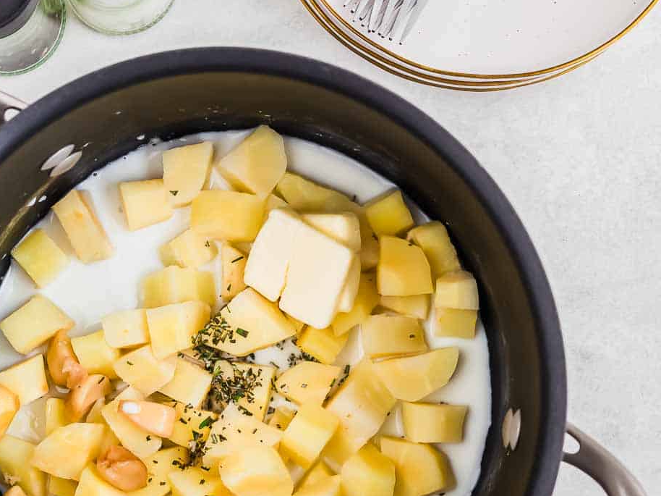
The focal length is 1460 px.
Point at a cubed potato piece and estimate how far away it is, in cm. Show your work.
Location: (357, 410)
Edge pixels: (337, 466), (376, 363)
Span in the image = √((376 − 337)² + (466 − 363)²) = 110 px
Real span ≈ 4.4 cm
Depth = focal length × real span / span in the image = 1460 × 4.4 / 110 = 58.4 cm
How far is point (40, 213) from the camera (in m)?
0.611
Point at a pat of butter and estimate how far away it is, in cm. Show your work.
Location: (301, 268)
Edge pixels: (259, 230), (340, 308)
Span in the image = √((340 − 259)² + (308 − 230)²) = 112 px
Real span ≈ 4.3 cm
Depth = focal length × real span / span in the image = 1460 × 4.3 / 112 = 56.1 cm
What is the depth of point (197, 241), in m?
0.595
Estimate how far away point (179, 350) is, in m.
0.583
